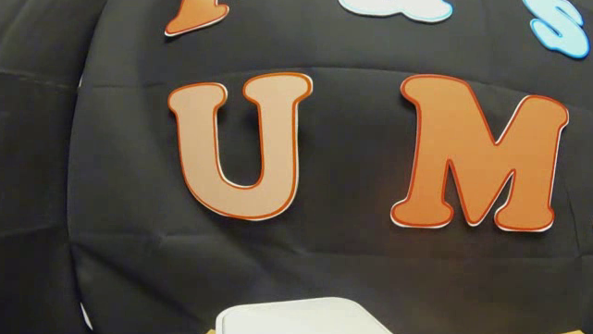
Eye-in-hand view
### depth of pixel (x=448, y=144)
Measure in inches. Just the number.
19.0

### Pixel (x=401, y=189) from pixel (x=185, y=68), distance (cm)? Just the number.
54.0

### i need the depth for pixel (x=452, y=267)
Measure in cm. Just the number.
51.4

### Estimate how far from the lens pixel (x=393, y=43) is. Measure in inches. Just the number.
20.0

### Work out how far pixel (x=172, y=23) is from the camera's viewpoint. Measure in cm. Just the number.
60.8

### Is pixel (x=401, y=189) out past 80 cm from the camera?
No.

